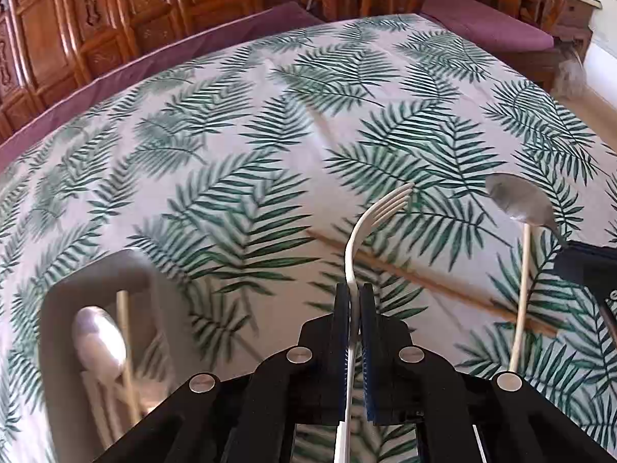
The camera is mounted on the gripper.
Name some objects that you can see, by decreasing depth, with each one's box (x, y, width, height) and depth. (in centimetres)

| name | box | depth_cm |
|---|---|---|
| clear plastic bag | [551, 46, 35, 53] | 125.8 |
| wooden chopstick | [305, 229, 252, 108] | 19.3 |
| wooden chopstick | [116, 290, 26, 137] | 16.8 |

